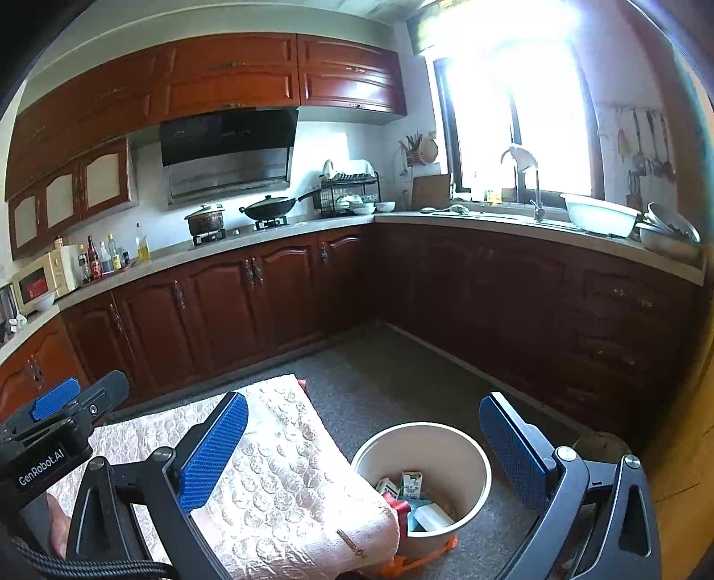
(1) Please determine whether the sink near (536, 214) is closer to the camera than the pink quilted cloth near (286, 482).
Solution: no
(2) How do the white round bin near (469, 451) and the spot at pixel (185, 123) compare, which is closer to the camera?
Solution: the white round bin near (469, 451)
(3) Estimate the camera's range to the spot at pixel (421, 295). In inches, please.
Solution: 62 inches
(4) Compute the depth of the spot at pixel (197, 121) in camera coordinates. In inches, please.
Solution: 45 inches
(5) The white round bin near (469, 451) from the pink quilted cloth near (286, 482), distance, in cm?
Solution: 37 centimeters
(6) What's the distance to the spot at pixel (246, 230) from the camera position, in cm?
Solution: 156 centimeters
